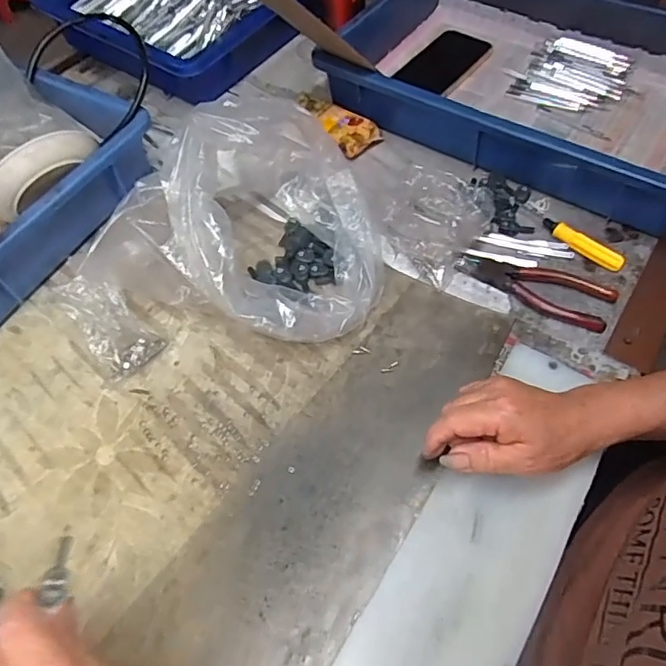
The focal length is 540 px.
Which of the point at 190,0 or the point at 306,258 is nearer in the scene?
the point at 306,258

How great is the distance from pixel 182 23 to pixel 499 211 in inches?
17.21

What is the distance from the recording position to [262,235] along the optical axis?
55.3cm

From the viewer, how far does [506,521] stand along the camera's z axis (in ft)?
1.24

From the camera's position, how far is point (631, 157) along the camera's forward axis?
1.778 feet

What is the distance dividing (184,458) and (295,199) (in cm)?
26.2

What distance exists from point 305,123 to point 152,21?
338mm

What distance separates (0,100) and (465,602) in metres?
0.60

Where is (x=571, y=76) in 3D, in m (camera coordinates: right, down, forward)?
(0.276, -0.297, 0.597)

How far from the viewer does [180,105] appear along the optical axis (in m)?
0.67

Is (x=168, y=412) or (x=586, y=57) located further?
(x=586, y=57)

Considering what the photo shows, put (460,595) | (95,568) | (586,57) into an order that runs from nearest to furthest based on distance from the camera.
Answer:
(460,595), (95,568), (586,57)

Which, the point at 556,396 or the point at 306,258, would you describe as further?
the point at 306,258

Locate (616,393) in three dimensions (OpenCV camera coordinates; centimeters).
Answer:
(19.9, 4.2, 37.5)

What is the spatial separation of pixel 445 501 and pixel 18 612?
260 millimetres

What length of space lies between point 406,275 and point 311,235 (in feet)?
0.33

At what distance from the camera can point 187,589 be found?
393 millimetres

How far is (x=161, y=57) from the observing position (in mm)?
596

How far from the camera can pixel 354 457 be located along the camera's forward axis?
429mm

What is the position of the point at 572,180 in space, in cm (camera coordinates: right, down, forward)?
(22.8, -14.6, 49.9)

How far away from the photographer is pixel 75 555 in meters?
0.41

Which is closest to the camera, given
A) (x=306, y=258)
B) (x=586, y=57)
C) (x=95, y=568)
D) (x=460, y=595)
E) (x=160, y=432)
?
(x=460, y=595)

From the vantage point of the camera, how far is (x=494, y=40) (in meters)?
0.66
